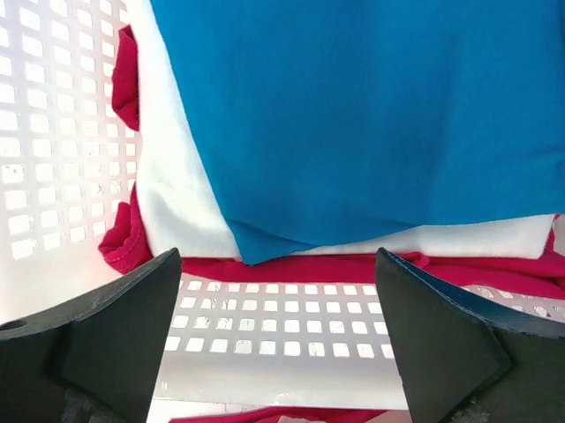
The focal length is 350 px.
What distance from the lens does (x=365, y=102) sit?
159 millimetres

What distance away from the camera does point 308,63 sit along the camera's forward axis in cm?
15.4

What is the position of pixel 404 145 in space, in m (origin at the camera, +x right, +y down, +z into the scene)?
(0.060, -0.032, 0.166)

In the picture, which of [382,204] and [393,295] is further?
[382,204]

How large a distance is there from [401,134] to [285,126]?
55 millimetres

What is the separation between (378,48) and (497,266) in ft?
0.42

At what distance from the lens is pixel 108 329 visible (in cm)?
8.8

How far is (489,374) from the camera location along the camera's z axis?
68 mm

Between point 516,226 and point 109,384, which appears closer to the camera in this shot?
point 109,384

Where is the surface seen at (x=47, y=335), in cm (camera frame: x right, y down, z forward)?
(-4.5, 2.4, 6.6)

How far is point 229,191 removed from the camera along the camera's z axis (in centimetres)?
17.6

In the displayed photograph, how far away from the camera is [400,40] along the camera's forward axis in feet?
0.48

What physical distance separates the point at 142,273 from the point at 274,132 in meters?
0.09

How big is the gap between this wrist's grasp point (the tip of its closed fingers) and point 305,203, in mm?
40

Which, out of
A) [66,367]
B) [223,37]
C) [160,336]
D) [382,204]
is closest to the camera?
[66,367]

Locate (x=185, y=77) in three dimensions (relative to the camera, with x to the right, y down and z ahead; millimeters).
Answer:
(-45, -64, 164)

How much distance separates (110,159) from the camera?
0.23m

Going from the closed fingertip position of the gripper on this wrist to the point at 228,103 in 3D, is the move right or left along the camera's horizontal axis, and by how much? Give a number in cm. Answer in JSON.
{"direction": "left", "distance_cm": 2.3}

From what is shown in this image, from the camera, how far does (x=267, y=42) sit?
152 mm

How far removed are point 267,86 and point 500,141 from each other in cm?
11.1

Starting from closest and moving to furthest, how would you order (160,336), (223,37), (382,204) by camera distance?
(160,336) < (223,37) < (382,204)

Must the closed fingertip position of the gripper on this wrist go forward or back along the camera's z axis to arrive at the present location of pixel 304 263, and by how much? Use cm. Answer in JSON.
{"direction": "forward", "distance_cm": 4.5}

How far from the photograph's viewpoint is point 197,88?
0.539ft

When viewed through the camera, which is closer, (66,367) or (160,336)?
(66,367)

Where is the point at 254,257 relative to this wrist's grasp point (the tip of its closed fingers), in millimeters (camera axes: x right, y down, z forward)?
(-12, 4, 38)

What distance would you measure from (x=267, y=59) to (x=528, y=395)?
147mm

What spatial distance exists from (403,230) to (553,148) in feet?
0.25
